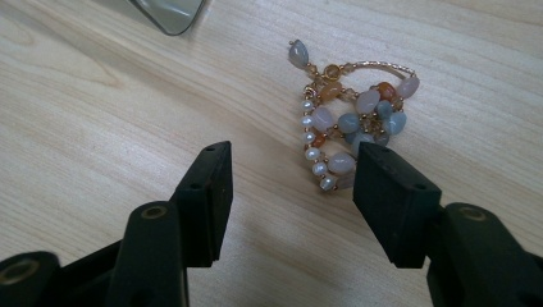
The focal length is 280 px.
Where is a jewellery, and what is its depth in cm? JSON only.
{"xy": [378, 120], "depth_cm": 11.7}
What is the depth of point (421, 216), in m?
0.070
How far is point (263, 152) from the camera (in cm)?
12.8
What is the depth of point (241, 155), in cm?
12.8
